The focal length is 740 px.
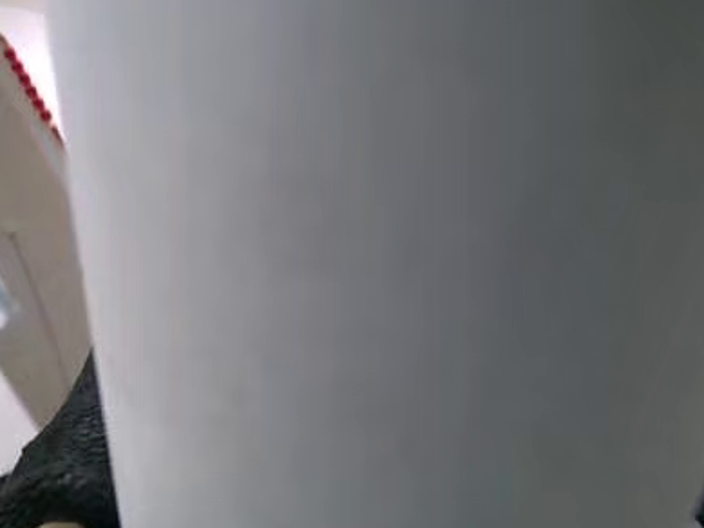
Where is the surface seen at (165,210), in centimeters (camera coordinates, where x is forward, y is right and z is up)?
(5.0, -1.3, 0.4)

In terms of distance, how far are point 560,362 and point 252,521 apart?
0.027 m

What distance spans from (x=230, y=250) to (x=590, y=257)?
23 millimetres

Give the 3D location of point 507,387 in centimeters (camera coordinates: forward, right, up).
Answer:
(5.2, 1.1, -0.9)

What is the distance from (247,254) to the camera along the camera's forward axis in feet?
0.161

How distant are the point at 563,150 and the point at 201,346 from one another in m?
0.028

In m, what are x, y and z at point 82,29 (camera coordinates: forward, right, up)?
(0.048, -0.018, 0.016)

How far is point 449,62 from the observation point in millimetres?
44

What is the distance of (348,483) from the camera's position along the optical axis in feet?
0.181

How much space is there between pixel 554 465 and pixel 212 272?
29 mm

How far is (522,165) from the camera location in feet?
0.150

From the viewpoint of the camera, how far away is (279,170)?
0.152ft

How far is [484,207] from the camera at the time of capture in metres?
0.047

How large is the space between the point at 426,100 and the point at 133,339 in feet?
0.096

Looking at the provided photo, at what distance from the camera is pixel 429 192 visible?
46mm

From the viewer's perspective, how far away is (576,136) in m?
0.046

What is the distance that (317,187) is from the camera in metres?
0.046
